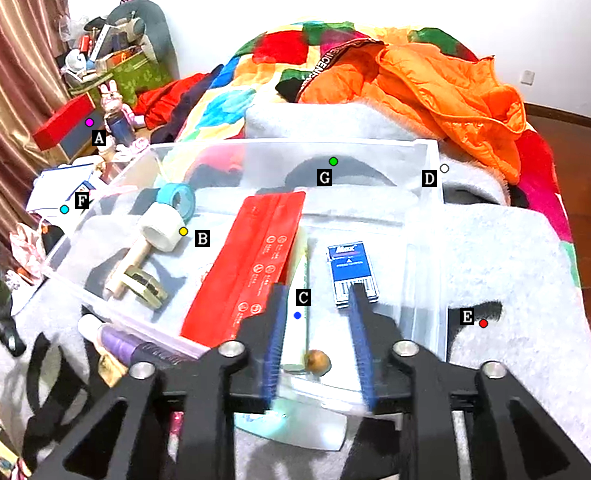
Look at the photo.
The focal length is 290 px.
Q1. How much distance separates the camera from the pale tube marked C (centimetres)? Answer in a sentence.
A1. The pale tube marked C sits about 17 cm away.

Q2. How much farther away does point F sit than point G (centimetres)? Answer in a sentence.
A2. That's about 45 cm.

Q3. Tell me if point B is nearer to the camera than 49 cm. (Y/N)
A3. Y

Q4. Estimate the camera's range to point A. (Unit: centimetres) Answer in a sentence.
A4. I'd say 96 cm.

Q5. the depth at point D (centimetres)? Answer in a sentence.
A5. I'd estimate 33 cm.

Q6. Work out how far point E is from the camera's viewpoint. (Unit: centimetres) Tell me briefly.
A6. 15 cm from the camera.

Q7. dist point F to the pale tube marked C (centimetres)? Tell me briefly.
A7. Close to 84 cm.

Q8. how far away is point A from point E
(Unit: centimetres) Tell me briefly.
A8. Roughly 140 cm.

